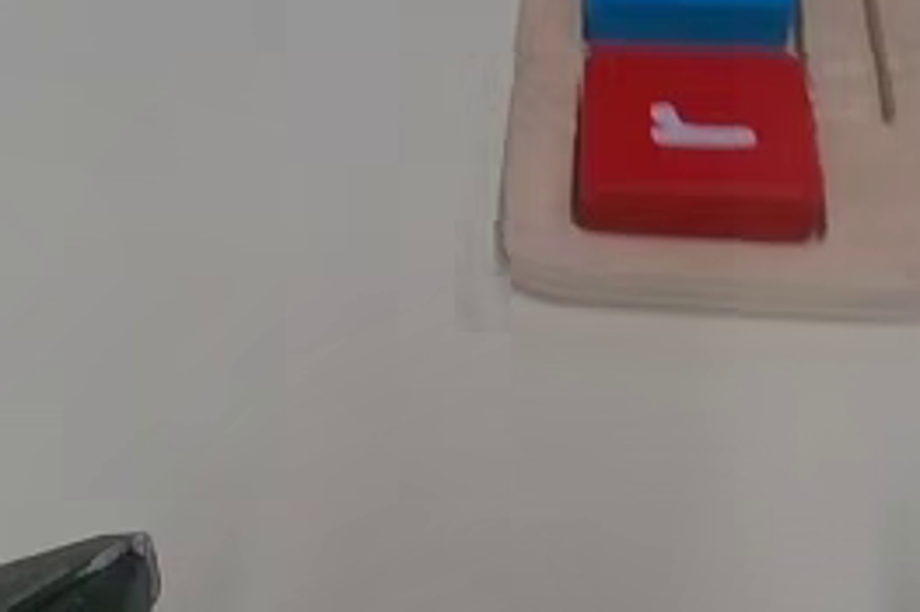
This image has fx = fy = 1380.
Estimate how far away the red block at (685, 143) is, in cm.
18.3
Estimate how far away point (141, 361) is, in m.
0.177
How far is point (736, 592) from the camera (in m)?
0.160
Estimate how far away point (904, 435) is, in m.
0.174
